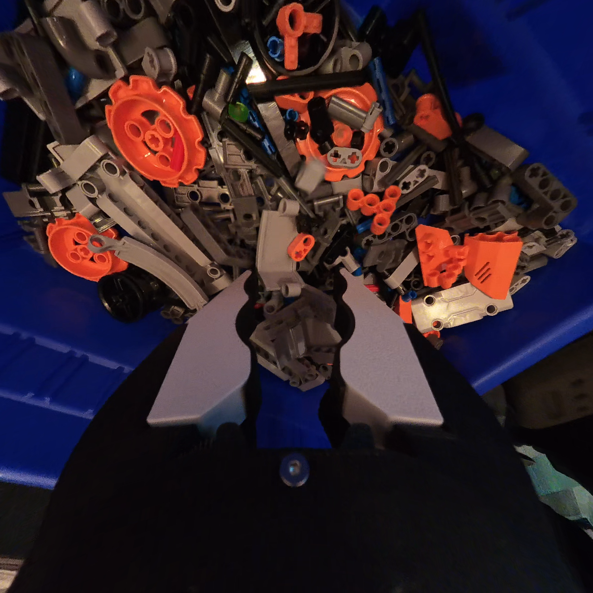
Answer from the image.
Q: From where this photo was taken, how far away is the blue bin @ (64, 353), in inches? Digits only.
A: 4.9
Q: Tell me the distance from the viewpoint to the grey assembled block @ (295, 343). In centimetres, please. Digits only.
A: 15.5
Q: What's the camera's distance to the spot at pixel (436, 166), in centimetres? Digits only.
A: 12.6
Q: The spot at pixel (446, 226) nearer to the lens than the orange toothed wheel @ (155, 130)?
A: Nope.
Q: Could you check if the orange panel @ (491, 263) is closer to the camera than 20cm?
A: Yep.
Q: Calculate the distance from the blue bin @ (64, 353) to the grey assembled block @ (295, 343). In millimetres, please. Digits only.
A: 119
